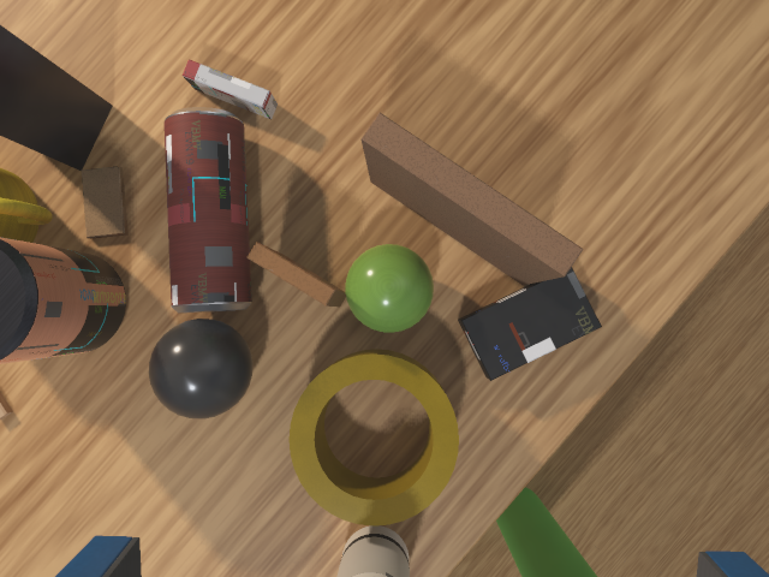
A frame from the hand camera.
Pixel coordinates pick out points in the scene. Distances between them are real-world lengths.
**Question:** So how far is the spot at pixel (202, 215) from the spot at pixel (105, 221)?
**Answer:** 3.9 inches

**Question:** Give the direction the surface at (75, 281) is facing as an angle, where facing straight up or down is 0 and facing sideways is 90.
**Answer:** 90°

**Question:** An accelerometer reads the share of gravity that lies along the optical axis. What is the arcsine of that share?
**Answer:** 87°

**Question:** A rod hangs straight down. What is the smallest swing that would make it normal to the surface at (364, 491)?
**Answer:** 90°

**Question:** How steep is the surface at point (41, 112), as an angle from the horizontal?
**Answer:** 90°

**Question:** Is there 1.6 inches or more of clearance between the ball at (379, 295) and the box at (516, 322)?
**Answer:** no

